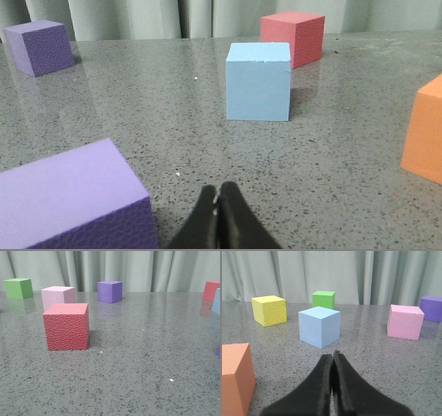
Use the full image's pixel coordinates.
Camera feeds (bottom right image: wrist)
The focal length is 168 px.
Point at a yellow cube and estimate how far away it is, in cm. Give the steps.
Position in the image: (269, 310)
Endpoints: (253, 313), (286, 308)
Apparent span = sqrt((286 - 253)^2 + (313 - 308)^2) = 33 px
True span ≈ 8.5 cm
Distance from the camera = focal length * true span / apparent span = 168 * 8.5 / 33 = 43.3 cm
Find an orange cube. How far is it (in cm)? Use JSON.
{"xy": [235, 376], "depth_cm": 15.5}
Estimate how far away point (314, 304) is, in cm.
50.8
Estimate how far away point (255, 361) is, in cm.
27.5
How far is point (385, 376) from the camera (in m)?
0.249
